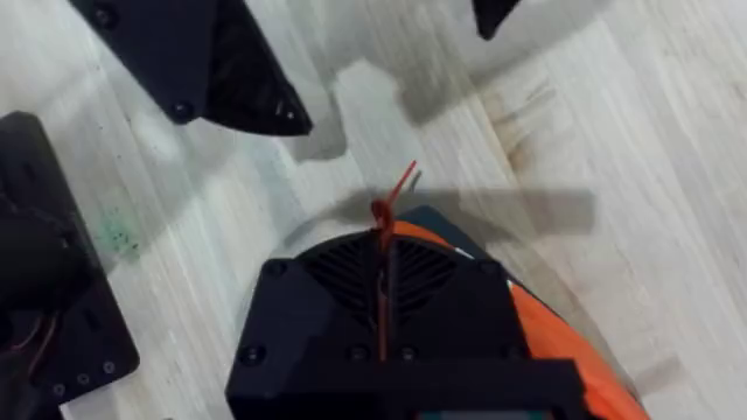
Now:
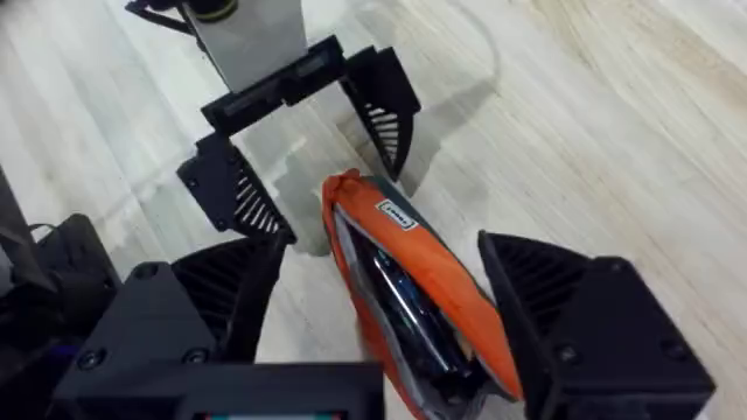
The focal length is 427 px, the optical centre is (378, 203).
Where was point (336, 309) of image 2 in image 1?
hidden
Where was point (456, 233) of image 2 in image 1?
[615, 292]
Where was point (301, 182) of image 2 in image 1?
[395, 153]
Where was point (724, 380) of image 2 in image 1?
out of view
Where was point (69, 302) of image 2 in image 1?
[0, 286]
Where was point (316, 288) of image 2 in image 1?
hidden
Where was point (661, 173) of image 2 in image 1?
out of view
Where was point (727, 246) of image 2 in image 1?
out of view
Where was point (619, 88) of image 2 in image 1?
out of view
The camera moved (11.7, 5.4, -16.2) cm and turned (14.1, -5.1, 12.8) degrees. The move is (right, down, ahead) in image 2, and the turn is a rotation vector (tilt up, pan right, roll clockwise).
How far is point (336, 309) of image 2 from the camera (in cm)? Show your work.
Same point in image 1: hidden, so can't triangulate
Estimated depth ≈ 41.1 cm
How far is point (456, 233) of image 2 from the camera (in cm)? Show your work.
Same point in image 1: (615, 292)
Lens distortion: small
With the camera's turn undone = (615, 292) rotated by (-14.1, 5.1, -12.8) degrees = (716, 349)
Shift in x = 716 − 456 = 260 px
Pixels from centre = 716 − 378 = 338 px
Depth = (focal length × move right − pixels from centre × move ahead) / shift = (427 × 11.7 − 338 × (-16.2)) / 260 = (4995.9 − (-5475.6)) / 260 = 10471.5 / 260 = 40.3 cm
